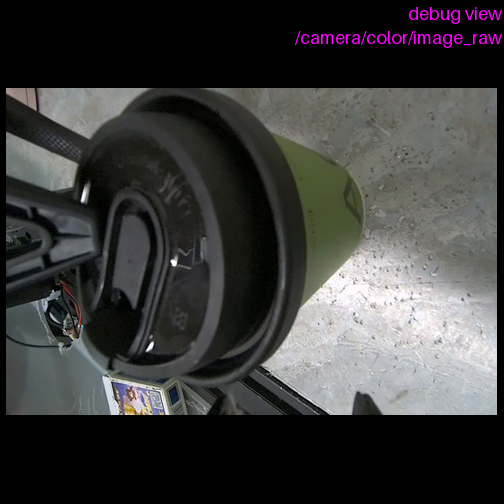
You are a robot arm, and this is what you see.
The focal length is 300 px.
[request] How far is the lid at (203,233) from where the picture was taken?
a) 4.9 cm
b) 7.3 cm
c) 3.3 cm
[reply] b) 7.3 cm
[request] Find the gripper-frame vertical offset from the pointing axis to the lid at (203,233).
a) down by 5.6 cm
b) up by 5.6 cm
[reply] b) up by 5.6 cm
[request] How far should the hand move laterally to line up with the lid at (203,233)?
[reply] Left by 2.0 cm.
